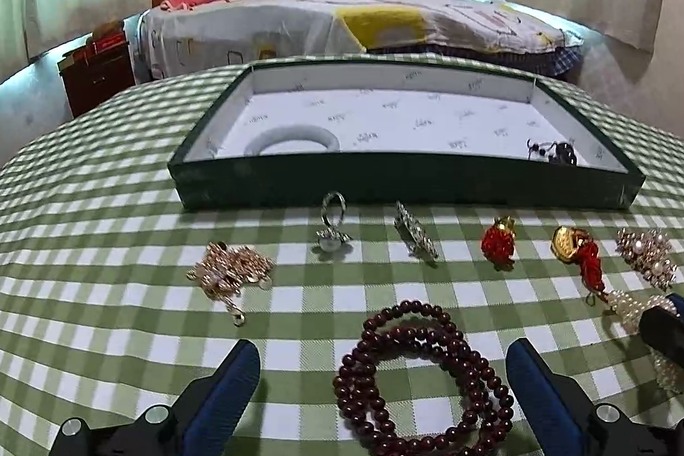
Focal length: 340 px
Coming at the gold brooch from the same side as the red charm: is that the left or right in the camera image?
right
To make the gold brooch bump the crystal clip by a sideways shove, should the shove go rightward or leftward, as the camera sees it?
rightward
Which half, top or bottom, does the red charm occupy after the frame is given a three-quarter turn clockwise?
top
